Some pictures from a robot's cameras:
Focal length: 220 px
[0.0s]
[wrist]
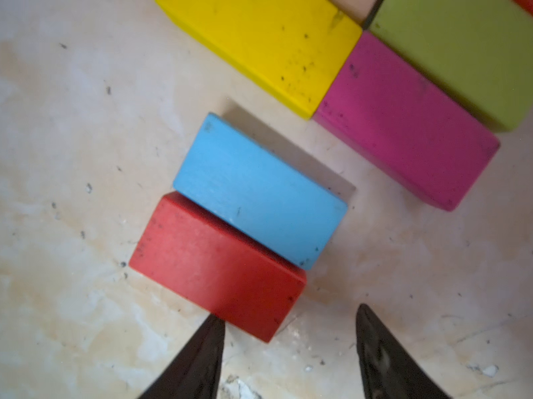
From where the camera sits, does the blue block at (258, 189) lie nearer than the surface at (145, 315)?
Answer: Yes.
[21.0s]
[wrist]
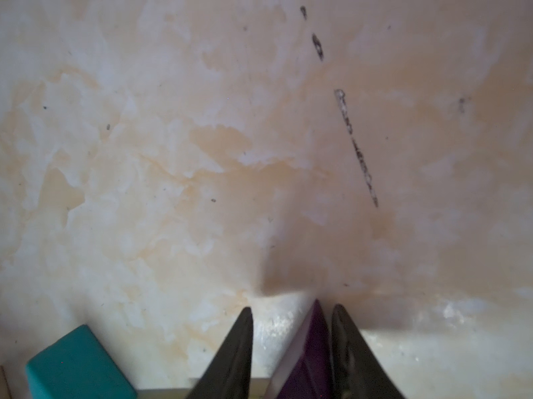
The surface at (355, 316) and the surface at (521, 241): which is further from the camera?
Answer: surface at (355, 316)
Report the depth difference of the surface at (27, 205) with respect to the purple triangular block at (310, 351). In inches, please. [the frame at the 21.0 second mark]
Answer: 3.1
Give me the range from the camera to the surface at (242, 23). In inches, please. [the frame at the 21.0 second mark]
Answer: 3.4
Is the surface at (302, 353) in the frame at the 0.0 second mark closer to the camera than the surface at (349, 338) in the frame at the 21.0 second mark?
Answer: No.
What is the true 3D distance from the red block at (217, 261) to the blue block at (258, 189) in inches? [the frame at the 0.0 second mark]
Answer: 1.1
